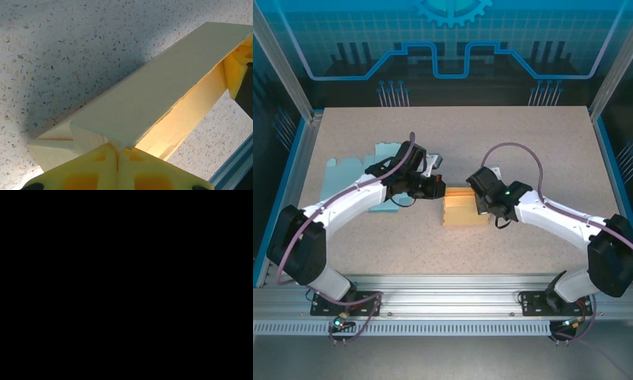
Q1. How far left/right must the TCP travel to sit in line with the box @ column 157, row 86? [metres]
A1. 0.021 m to the right.

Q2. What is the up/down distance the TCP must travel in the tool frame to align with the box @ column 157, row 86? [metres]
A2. 0.006 m up.

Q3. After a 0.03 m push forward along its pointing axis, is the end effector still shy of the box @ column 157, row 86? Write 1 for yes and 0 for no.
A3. 1

